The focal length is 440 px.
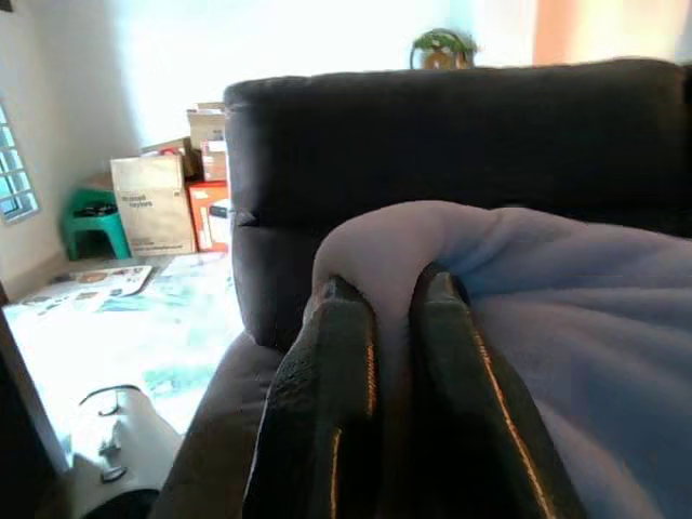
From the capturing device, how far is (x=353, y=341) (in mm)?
66

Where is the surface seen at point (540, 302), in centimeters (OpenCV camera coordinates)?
(4.7, 1.1, 10.7)

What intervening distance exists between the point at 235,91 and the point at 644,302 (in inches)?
24.53

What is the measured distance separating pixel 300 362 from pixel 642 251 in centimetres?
9.6

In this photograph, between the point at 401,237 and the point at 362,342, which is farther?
the point at 401,237

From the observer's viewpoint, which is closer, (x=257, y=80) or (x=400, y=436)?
(x=400, y=436)

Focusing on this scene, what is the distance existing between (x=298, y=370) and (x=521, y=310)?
0.065 m

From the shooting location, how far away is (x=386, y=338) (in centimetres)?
7.5

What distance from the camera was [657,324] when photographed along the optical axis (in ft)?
0.302

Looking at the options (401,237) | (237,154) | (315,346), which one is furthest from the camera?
(237,154)

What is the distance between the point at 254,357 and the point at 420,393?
571mm

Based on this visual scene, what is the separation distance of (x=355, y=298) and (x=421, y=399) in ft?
0.069

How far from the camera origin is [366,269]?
0.280ft

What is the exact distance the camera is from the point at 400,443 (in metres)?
0.071

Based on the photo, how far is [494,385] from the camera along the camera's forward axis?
0.198ft

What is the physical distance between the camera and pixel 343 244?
92mm

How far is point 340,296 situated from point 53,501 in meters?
1.066

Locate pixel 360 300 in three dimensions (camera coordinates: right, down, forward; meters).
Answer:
(0.002, 0.008, 0.078)

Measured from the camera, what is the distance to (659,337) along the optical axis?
8.9 centimetres

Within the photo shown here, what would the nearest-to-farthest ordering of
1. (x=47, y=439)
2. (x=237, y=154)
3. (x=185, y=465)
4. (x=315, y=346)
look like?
(x=315, y=346), (x=185, y=465), (x=237, y=154), (x=47, y=439)

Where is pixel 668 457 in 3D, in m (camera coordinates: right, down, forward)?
(0.053, 0.033, 0.071)

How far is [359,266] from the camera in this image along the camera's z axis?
0.086m

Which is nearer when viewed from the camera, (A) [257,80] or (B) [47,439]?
(A) [257,80]
